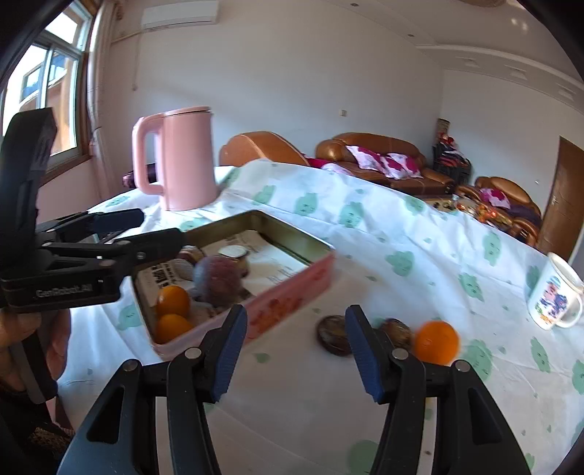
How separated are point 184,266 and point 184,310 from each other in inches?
2.53

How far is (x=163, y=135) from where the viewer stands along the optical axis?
0.34 meters

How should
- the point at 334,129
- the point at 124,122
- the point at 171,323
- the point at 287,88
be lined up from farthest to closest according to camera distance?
the point at 334,129 > the point at 287,88 > the point at 124,122 > the point at 171,323

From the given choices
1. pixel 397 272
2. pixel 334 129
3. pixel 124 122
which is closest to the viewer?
pixel 397 272

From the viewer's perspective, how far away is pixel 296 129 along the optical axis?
236.7 cm

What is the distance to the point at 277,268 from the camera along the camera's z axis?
27.6cm

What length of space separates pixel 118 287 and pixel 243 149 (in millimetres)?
1520

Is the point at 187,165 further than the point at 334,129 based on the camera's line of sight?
No

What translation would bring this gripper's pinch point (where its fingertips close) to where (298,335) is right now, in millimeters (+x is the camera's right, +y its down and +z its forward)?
(2, 40, 67)

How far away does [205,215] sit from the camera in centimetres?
38.2

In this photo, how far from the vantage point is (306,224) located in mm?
386

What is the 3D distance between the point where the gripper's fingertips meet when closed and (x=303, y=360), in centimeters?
7.1

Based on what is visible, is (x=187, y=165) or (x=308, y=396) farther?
(x=187, y=165)

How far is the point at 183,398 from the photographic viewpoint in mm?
50

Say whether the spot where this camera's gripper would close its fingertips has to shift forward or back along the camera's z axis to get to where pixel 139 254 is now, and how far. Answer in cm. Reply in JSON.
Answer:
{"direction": "back", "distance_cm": 2.1}

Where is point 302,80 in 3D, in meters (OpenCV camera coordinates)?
(0.088, -1.992, 2.052)

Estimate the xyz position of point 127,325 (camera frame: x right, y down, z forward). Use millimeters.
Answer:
(-174, 77, 177)

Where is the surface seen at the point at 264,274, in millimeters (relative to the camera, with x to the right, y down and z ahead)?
(-36, 27, 265)

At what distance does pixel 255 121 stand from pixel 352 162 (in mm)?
1172

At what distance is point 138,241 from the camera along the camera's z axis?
0.11 meters

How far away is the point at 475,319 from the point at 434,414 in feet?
0.46

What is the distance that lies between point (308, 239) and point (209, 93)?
2.35 m

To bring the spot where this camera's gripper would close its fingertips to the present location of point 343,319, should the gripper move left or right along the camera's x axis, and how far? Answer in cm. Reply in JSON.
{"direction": "right", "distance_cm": 4.1}

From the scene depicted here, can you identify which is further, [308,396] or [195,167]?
[195,167]

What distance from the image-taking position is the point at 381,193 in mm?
389

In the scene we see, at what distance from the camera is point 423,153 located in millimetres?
3379

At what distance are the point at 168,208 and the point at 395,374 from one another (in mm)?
484
